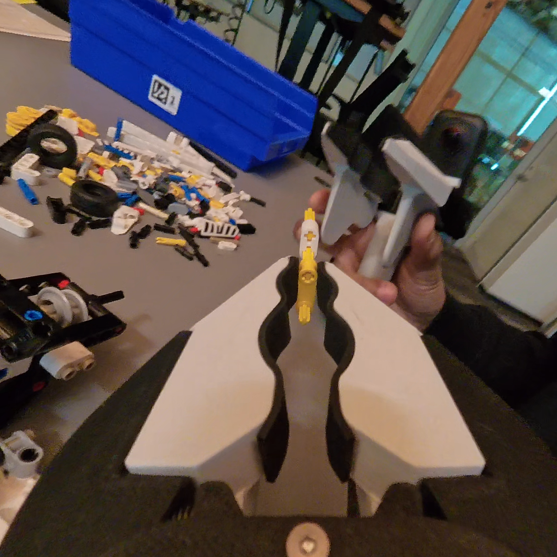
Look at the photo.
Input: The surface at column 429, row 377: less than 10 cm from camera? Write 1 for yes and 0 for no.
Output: 1
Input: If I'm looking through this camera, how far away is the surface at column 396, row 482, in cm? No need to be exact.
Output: Somewhere near 6 cm.
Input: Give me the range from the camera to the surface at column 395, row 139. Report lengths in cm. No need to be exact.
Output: Looks like 18 cm.
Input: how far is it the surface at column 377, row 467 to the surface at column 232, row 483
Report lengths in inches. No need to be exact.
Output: Just about 1 in.
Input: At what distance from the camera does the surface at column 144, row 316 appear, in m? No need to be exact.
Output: Maybe 0.22 m.
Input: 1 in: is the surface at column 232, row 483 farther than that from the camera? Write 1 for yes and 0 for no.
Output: 1
